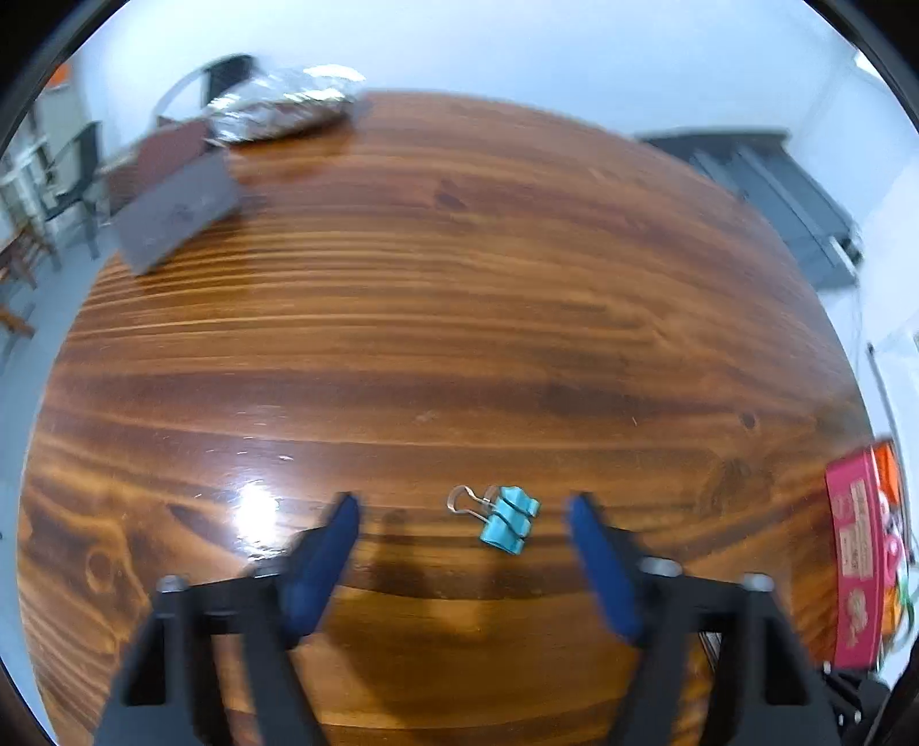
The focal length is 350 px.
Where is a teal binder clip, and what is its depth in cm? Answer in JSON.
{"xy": [512, 508], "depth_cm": 14.8}
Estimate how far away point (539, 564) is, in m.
0.145
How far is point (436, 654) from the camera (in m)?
0.122
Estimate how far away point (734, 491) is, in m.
0.177
